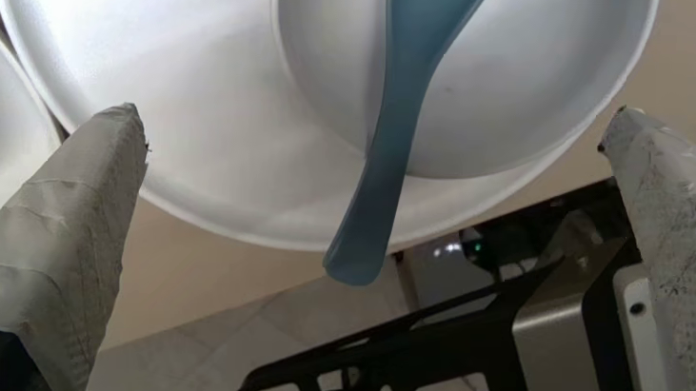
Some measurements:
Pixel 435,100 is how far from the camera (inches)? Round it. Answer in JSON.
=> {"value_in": 9}
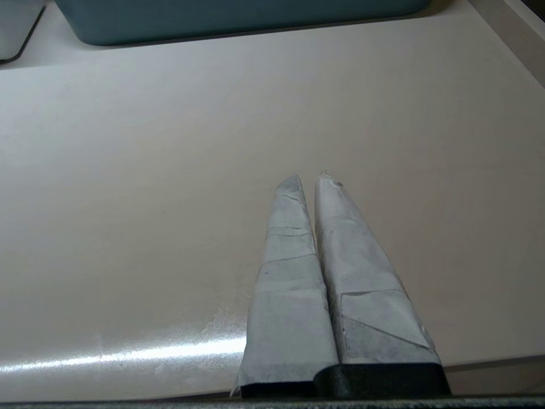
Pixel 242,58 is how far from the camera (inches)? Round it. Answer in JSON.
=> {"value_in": 14}
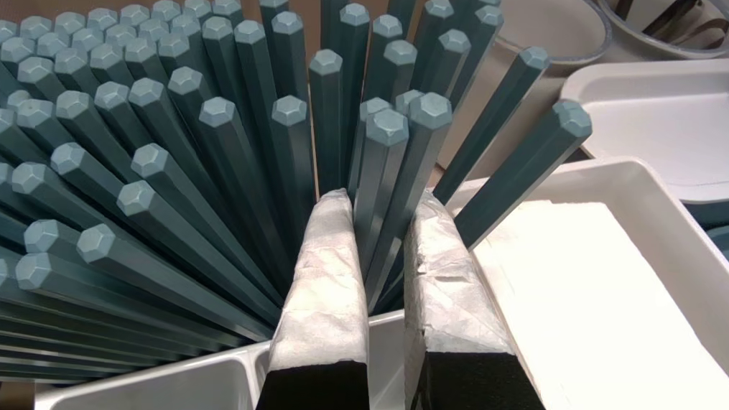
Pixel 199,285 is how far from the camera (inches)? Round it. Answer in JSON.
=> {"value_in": 5}
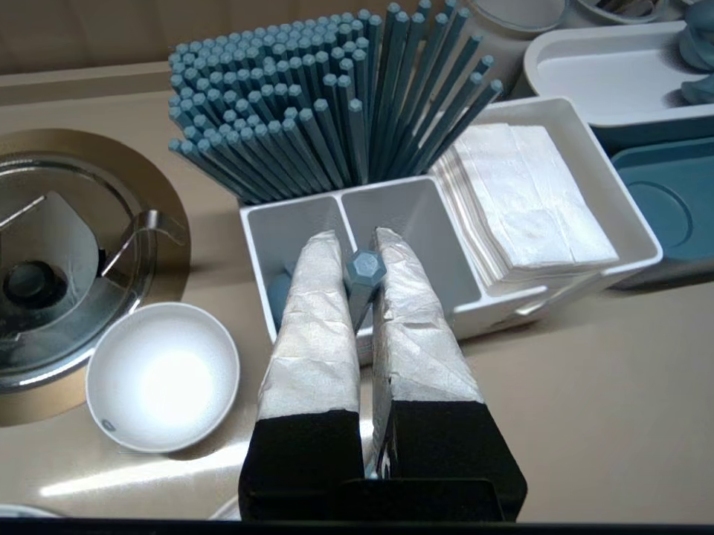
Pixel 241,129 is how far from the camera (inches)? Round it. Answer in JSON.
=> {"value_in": 10}
